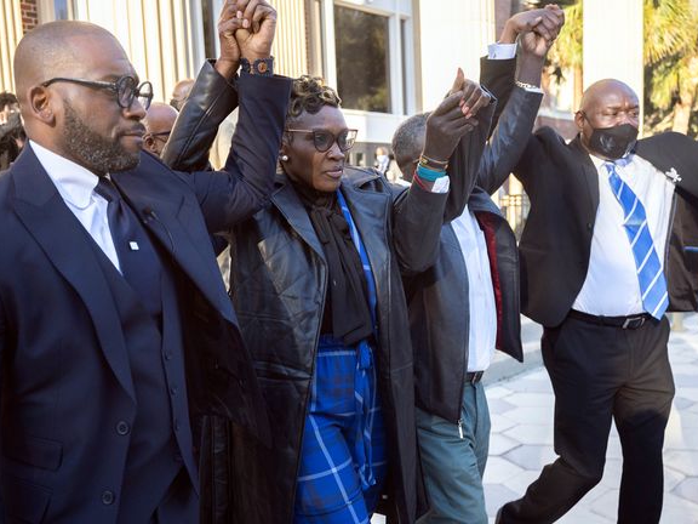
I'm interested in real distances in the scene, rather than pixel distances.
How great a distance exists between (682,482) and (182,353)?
3.71 meters

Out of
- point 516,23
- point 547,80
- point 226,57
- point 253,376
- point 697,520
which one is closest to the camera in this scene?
point 253,376

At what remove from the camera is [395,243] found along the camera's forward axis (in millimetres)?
2657

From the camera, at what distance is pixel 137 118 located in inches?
68.6

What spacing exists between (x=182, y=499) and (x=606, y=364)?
6.67ft

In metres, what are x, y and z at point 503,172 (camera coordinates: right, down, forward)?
(0.64, -0.37, 3.13)

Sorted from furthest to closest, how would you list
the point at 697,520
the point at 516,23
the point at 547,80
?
the point at 547,80 > the point at 697,520 > the point at 516,23

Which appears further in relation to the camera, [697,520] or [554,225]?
[697,520]

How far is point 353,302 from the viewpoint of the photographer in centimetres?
245

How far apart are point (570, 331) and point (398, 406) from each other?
112 cm

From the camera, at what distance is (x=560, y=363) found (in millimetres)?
3301

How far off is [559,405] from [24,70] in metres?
2.56

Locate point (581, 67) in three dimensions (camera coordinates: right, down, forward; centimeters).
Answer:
(764, -641, 2479)

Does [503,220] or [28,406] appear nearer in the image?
[28,406]

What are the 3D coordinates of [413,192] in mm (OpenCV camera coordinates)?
(215, -231, 2502)

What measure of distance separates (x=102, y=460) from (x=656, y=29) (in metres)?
27.6

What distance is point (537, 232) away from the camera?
3350 millimetres

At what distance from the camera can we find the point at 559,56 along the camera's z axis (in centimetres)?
2526

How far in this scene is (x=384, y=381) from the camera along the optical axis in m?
2.49

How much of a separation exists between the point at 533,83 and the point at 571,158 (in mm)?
509

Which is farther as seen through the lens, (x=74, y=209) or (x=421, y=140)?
(x=421, y=140)

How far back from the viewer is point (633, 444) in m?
3.27

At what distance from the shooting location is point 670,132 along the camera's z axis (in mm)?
3509
